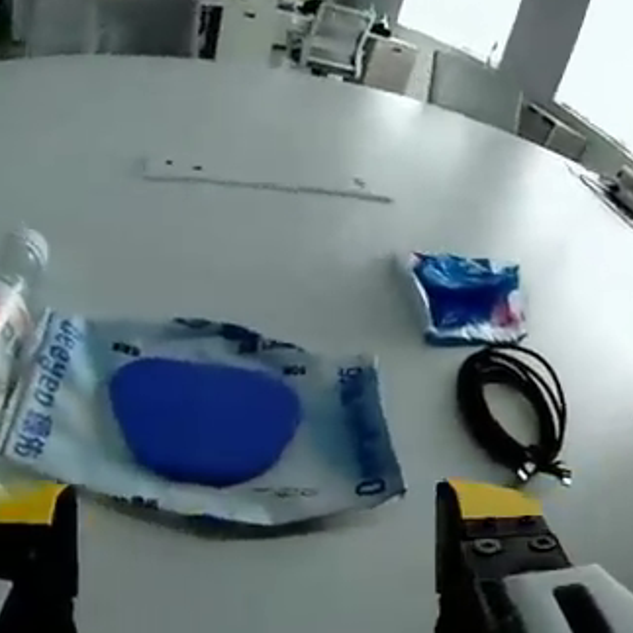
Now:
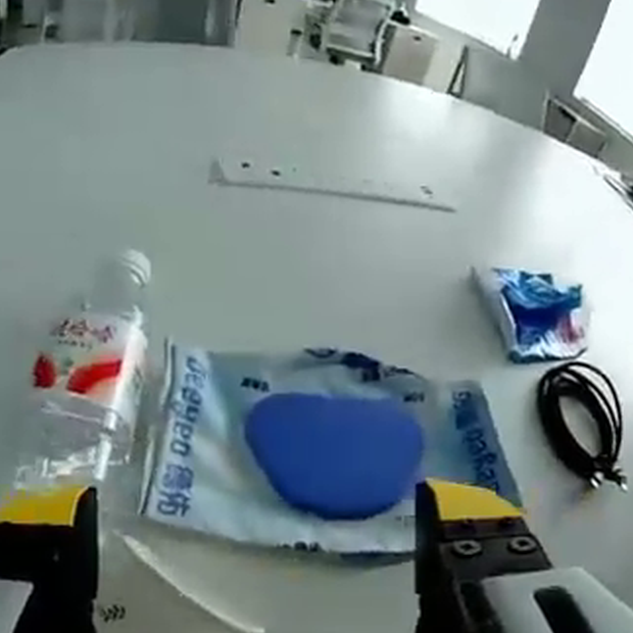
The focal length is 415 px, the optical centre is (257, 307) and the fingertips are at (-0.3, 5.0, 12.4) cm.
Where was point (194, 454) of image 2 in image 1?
[57, 406]
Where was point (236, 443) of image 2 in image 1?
[99, 401]
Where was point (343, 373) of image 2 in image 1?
[220, 344]
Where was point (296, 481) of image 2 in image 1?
[152, 441]
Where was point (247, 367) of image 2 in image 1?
[119, 333]
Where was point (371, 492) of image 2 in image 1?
[233, 461]
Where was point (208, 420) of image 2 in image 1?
[75, 377]
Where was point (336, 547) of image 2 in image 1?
[174, 507]
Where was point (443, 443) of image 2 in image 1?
[324, 418]
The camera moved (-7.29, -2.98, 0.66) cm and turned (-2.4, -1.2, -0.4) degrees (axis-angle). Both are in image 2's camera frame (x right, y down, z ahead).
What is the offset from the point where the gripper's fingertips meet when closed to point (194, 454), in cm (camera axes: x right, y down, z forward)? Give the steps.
In image 1: (57, 406)
Lens distortion: too large to triangulate
Depth by eye ~ 19.9 cm
Right of the camera ~ -3.2 cm
Down from the camera ~ 7.5 cm
From the fingertips = (right, down, depth) - fingertips = (-3.2, 7.5, 19.9) - (-0.3, 5.0, 12.4) = (-2.9, 2.5, 7.5) cm
Is that point where the fingertips would close? no
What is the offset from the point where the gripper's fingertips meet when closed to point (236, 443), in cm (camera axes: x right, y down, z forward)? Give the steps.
In image 1: (99, 401)
Lens distortion: too large to triangulate
Depth by eye ~ 21.2 cm
Right of the camera ~ -1.1 cm
Down from the camera ~ 7.3 cm
From the fingertips = (right, down, depth) - fingertips = (-1.1, 7.3, 21.2) - (-0.3, 5.0, 12.4) = (-0.8, 2.3, 8.8) cm
Is that point where the fingertips would close? no
